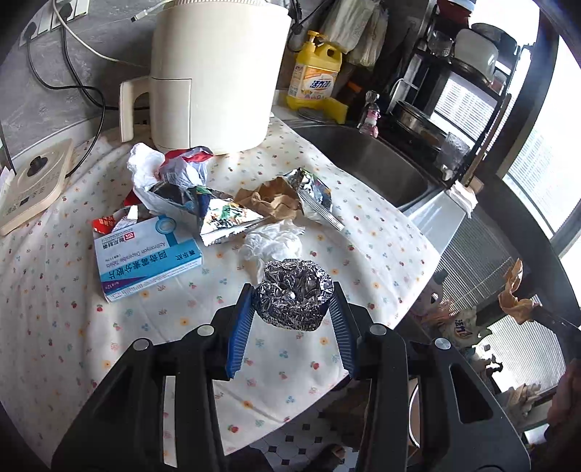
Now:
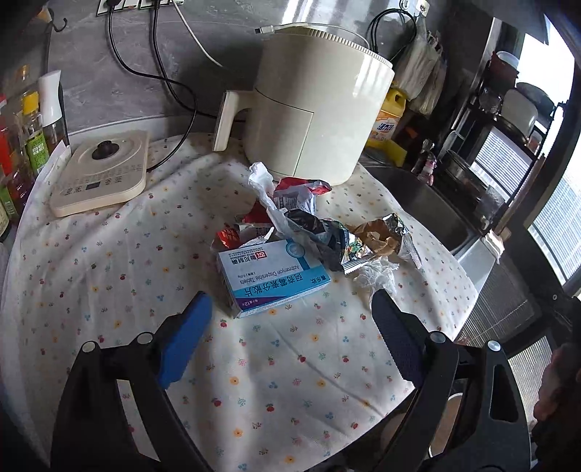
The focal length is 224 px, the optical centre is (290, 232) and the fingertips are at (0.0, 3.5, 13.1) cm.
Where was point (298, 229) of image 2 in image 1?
[166, 203]
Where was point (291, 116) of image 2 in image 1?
[172, 89]
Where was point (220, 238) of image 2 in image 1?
[94, 226]
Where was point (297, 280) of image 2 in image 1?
[161, 258]
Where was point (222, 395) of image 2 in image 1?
[97, 379]
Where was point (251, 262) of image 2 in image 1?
[119, 245]
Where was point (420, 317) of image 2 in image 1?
[343, 293]
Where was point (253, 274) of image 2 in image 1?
[118, 256]
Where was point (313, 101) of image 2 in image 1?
[190, 68]
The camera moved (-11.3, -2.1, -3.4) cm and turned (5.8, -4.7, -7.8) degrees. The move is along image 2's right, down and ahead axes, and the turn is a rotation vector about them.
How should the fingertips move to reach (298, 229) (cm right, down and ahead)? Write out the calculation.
Same point in image 1: (166, 203)
Lens distortion: too large to triangulate
Estimated depth: about 24.5 cm
Right of the camera = (x - centre x) * depth / focal length = (298 - 290) * 24.5 / 224 = 0.9 cm
Down from the camera = (y - centre y) * depth / focal length = (229 - 232) * 24.5 / 224 = -0.3 cm
From the fingertips = (right, down, depth) - fingertips = (0.9, -0.3, 24.5) - (0.0, 3.5, 13.1) = (0.9, -3.8, 11.4) cm
Between the fingers? no
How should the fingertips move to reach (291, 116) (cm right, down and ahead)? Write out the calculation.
Same point in image 1: (172, 89)
Lens distortion: too large to triangulate
Estimated depth: about 28.2 cm
Right of the camera: about 0.2 cm
Down from the camera: about -16.1 cm
From the fingertips = (right, down, depth) - fingertips = (0.2, -16.1, 28.2) - (0.0, 3.5, 13.1) = (0.2, -19.6, 15.1) cm
Between the fingers? no
